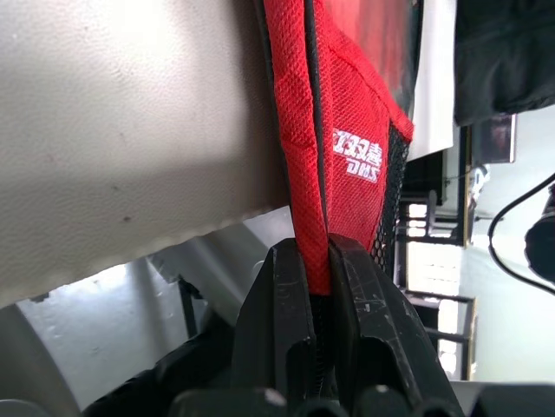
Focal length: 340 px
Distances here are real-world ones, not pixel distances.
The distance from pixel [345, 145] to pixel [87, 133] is 3.3 inches.
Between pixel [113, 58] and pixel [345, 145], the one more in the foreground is pixel [113, 58].
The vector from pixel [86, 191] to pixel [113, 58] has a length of 1.1 inches.
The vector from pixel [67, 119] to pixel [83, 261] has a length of 1.1 inches.
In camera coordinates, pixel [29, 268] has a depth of 2.4 inches.
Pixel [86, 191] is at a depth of 2.7 inches.
